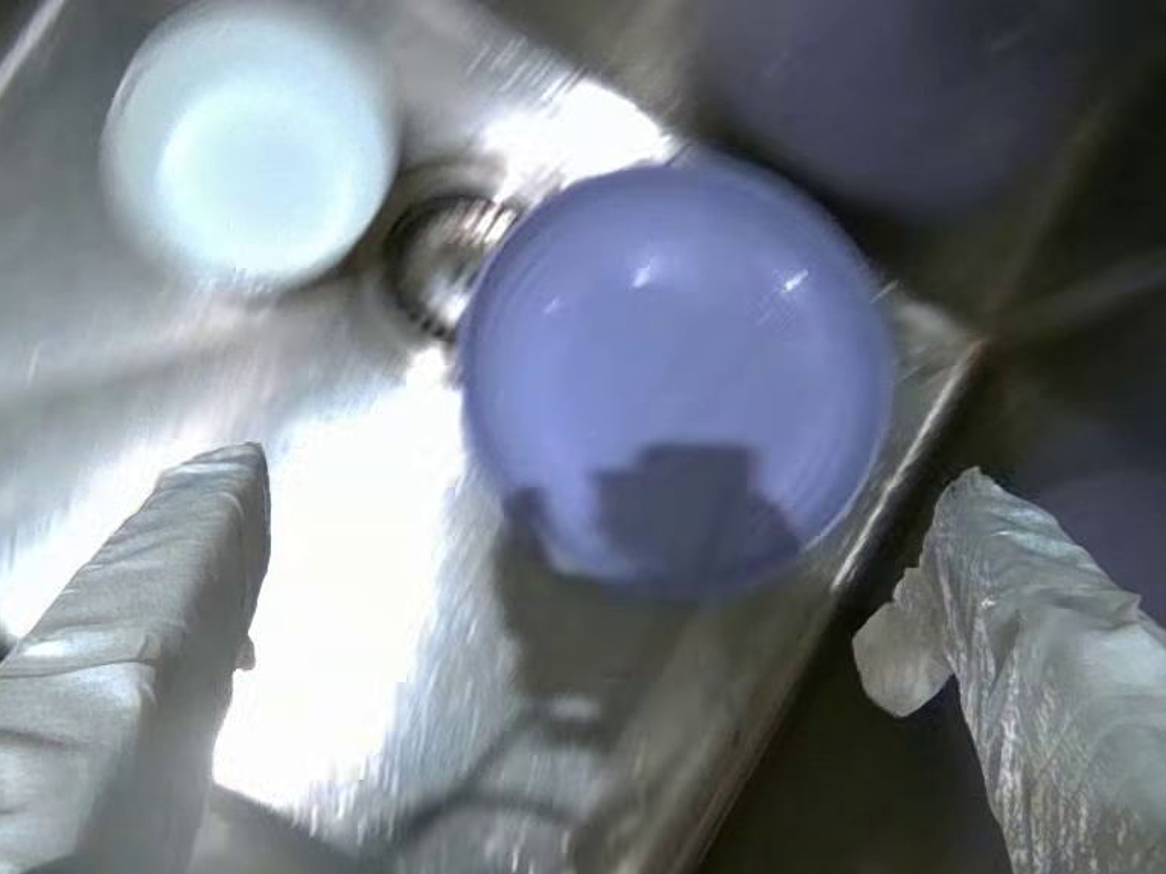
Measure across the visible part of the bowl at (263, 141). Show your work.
Real size ≈ 12.0 cm
Edge pixels: (118, 87), (388, 187)
Apparent size = √((388 − 118)² + (187 − 87)²) = 288 px
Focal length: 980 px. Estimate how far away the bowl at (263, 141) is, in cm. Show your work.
Depth = focal length × real size / apparent size = 980 × 12.0 / 288 = 40.8 cm
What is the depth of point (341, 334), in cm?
46.4
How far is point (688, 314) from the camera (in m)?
0.466
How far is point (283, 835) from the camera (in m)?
0.434
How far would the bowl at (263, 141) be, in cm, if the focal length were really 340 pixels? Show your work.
Depth = focal length × real size / apparent size = 340 × 12.0 / 288 = 14.2 cm
